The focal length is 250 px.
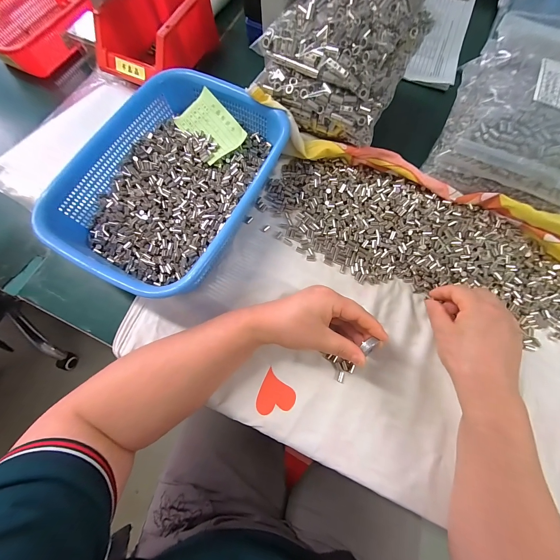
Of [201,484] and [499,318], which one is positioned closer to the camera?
[499,318]

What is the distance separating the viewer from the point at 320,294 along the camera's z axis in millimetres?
252

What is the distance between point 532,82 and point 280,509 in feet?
2.196

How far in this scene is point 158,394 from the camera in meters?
0.236

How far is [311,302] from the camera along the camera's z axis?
0.823 feet

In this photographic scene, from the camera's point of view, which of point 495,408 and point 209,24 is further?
point 209,24

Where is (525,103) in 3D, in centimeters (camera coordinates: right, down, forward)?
(26.6, -19.1, 27.7)

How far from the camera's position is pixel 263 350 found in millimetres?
300

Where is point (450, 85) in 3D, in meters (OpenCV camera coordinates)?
(0.286, -0.326, 0.427)

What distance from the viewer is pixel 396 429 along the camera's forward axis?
28.0 cm

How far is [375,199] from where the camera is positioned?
33.9cm

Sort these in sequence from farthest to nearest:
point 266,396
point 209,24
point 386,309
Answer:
point 209,24
point 386,309
point 266,396

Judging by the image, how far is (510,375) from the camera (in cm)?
22.8

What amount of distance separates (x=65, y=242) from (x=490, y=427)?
18.07 inches

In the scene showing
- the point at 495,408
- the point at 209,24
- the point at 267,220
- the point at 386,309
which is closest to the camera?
the point at 495,408

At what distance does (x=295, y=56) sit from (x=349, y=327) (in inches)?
12.29

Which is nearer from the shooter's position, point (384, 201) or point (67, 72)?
point (384, 201)

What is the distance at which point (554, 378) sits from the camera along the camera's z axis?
296mm

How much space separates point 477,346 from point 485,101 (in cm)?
28.5

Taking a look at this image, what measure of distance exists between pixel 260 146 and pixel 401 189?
0.202 meters

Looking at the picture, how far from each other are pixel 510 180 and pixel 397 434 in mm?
330

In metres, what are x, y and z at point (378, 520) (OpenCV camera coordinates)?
(0.146, 0.356, 0.377)

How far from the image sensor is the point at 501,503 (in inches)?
8.26
